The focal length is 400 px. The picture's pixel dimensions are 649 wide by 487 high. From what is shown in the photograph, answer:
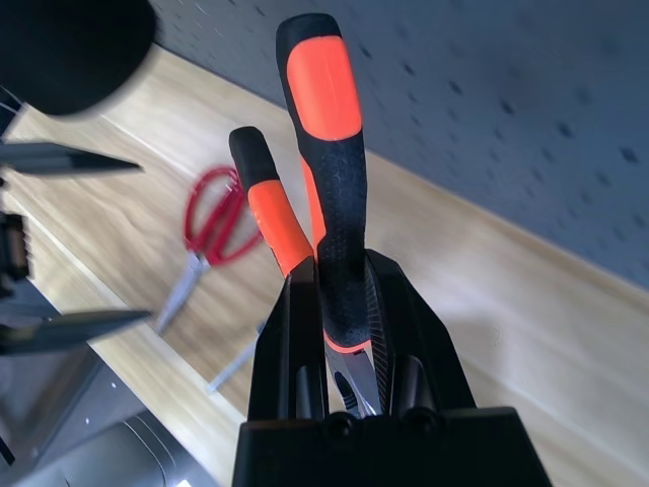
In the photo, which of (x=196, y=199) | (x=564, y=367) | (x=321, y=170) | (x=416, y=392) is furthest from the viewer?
(x=196, y=199)

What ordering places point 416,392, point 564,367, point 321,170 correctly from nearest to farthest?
1. point 416,392
2. point 321,170
3. point 564,367

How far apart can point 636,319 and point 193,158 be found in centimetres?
38.7

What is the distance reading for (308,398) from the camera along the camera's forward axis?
79 millimetres

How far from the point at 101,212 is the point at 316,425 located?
429 mm

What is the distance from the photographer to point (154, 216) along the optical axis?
400 mm

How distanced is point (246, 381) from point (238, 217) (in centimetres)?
14.4

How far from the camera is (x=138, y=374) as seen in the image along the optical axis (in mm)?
357

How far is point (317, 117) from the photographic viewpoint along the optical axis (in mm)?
116

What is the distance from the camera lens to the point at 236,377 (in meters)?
0.332

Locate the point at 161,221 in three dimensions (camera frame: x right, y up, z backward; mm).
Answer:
(-156, 21, -396)

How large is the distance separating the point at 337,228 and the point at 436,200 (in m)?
0.198

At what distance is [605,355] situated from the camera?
251 mm

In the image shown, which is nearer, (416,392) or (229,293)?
(416,392)

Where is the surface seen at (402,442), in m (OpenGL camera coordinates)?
(0.013, -0.031, -0.062)

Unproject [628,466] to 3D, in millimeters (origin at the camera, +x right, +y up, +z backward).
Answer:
(187, -135, -239)

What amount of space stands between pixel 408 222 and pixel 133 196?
286 mm

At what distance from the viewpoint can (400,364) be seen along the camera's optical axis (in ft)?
0.279

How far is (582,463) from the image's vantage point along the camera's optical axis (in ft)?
0.808

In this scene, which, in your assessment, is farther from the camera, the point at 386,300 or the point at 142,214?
the point at 142,214

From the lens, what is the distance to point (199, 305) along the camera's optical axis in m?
0.360

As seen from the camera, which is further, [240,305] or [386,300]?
[240,305]

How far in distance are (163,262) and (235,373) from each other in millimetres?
131
